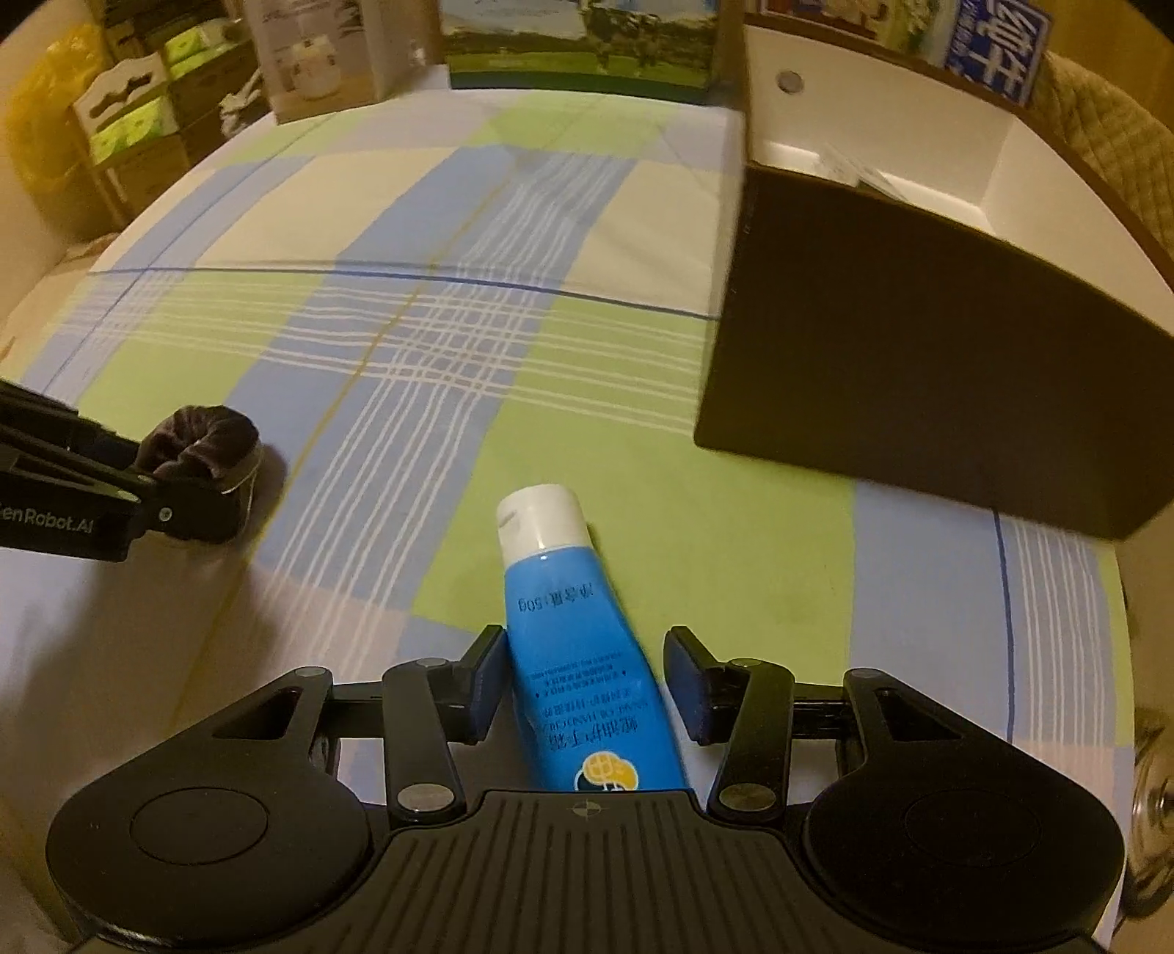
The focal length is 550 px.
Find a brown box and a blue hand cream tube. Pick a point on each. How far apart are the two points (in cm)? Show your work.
Brown box: at (972, 339), depth ≈ 13.0 cm
Blue hand cream tube: at (593, 713), depth ≈ 12.5 cm
Difference across the image ≈ 15.2 cm
Depth difference = 13.0 − 12.5 = 0.5 cm
Straight-line distance = √(difference across the image² + depth difference²) = √(15.2² + 0.5²) = 15.2 cm
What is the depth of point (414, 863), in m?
0.05
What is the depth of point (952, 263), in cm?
11.2
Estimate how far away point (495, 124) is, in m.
0.39
